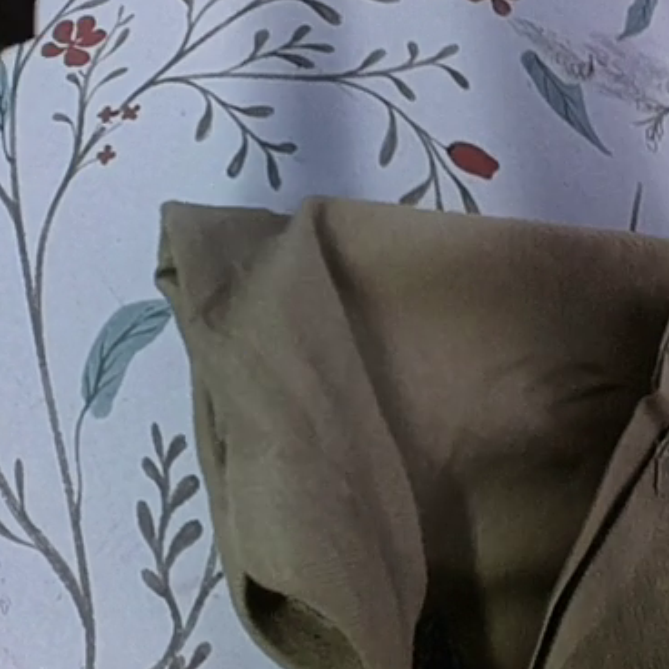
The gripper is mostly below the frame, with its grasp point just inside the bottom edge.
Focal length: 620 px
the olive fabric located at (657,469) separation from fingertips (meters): 0.05
